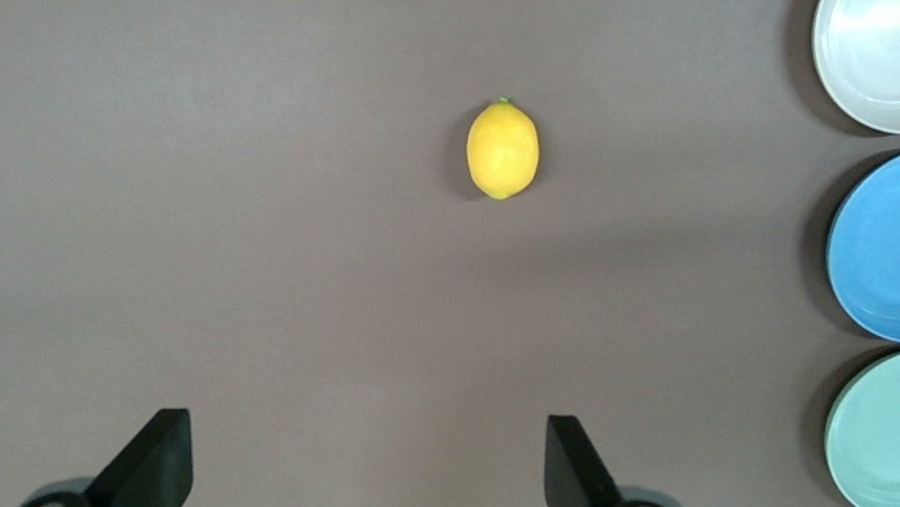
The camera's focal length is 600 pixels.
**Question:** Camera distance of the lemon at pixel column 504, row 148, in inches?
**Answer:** 21.1 in

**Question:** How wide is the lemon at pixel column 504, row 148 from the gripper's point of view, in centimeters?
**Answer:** 7.7 cm

